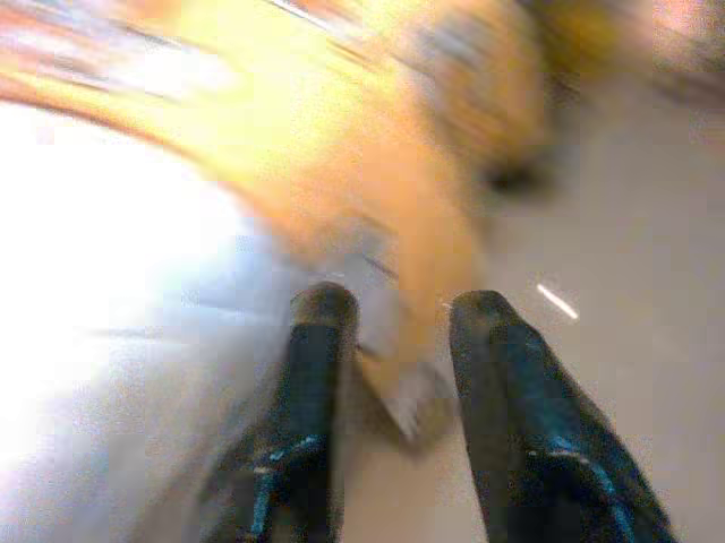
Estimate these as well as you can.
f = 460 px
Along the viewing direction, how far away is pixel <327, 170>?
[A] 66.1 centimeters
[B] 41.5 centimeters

B

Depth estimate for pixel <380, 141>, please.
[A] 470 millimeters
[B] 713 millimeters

A

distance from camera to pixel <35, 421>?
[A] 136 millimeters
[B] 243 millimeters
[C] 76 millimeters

B

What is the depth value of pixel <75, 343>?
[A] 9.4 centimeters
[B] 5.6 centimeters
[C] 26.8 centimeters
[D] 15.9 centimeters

C

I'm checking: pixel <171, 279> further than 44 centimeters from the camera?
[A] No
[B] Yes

A

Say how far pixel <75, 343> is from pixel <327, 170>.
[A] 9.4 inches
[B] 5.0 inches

A

